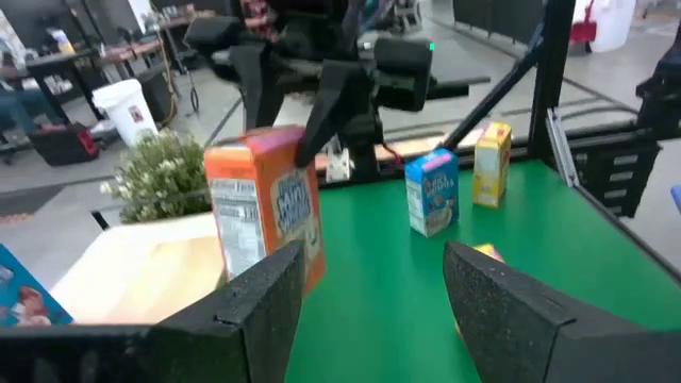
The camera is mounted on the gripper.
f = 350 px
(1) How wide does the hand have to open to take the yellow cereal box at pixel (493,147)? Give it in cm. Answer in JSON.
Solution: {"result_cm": 5.7}
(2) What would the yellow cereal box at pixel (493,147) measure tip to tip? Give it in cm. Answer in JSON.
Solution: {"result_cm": 14.0}
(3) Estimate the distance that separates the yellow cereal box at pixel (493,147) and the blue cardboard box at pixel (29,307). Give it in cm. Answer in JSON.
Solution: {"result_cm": 58.2}
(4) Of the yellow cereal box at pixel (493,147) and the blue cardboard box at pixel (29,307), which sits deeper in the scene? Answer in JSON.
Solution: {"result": "yellow cereal box"}
